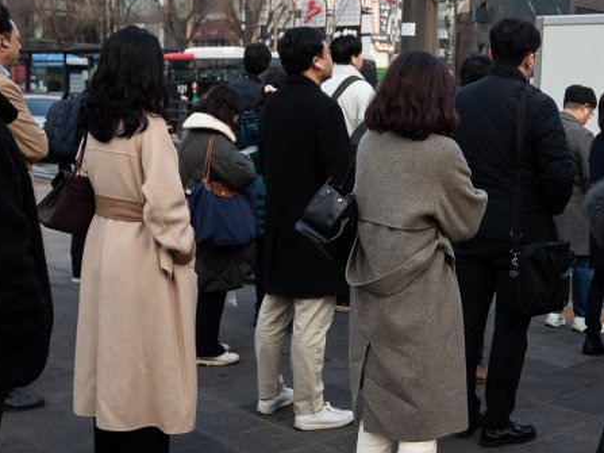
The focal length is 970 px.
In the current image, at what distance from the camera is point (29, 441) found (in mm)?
5231

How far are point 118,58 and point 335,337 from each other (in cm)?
400

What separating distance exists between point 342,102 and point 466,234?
4177mm

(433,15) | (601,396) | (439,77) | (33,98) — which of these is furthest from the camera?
(33,98)

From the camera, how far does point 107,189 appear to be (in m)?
4.20

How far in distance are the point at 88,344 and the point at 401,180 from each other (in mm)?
1592

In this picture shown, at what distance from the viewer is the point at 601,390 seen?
244 inches

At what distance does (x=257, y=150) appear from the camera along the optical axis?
7.66 meters

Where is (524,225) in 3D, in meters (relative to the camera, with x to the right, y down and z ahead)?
(1.15, -0.01, 4.90)

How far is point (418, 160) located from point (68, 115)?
255 cm

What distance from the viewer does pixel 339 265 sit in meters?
3.96

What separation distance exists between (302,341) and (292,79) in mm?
1418

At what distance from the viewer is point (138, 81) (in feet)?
13.5

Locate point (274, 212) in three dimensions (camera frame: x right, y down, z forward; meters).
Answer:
(-0.14, -0.07, 5.33)

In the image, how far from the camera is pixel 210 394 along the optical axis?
19.9 feet

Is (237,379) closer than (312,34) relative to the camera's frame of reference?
No

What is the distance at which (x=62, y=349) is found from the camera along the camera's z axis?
23.3ft

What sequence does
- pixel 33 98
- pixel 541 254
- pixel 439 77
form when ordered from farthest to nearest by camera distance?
pixel 33 98, pixel 541 254, pixel 439 77

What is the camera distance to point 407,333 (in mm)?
3727

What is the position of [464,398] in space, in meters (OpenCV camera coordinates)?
(0.64, 0.68, 3.76)

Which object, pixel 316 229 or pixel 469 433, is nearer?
pixel 316 229

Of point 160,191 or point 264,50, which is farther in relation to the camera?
point 264,50

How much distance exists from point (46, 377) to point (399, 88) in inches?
143
